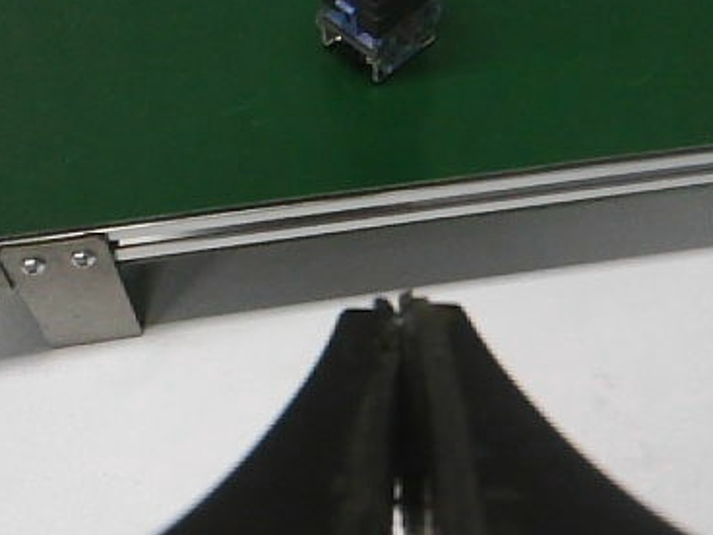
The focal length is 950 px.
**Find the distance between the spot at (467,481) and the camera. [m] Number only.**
0.08

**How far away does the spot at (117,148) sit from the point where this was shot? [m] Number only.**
0.33

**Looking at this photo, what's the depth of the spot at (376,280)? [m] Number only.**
0.38

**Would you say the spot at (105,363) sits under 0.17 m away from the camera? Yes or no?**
no

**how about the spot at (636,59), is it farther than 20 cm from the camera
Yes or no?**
yes

